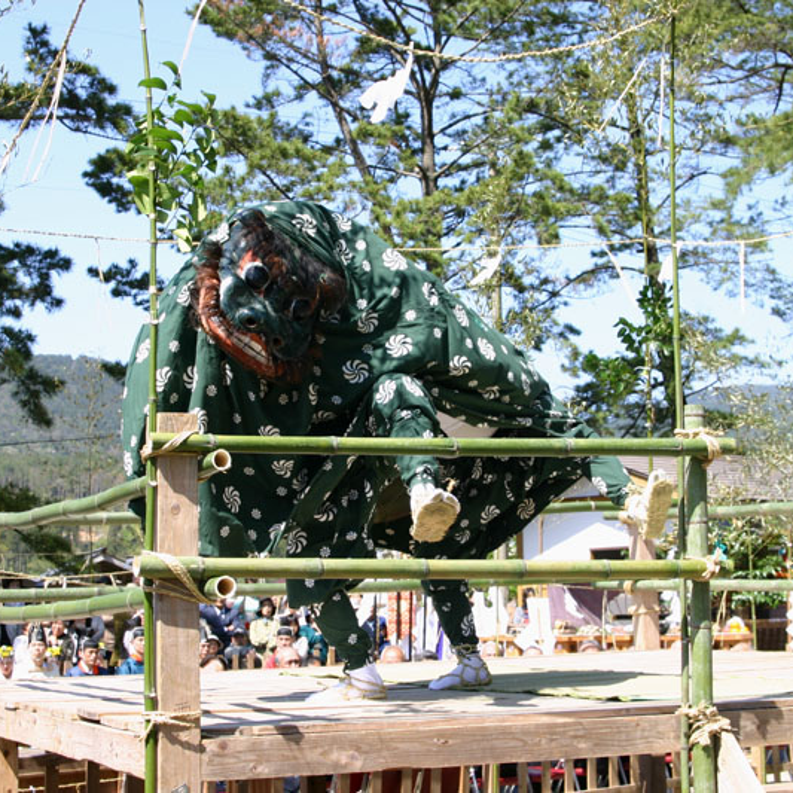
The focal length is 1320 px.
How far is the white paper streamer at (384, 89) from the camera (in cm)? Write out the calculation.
Endpoints: (413, 55), (367, 110)
Physical size ~ 21.4 cm
Size in pixels = sqrt((413 - 367)**2 + (110 - 55)**2) = 72 px
Depth = focal length * physical size / size in pixels = 1320 * 21.4 / 72 = 392.3 cm
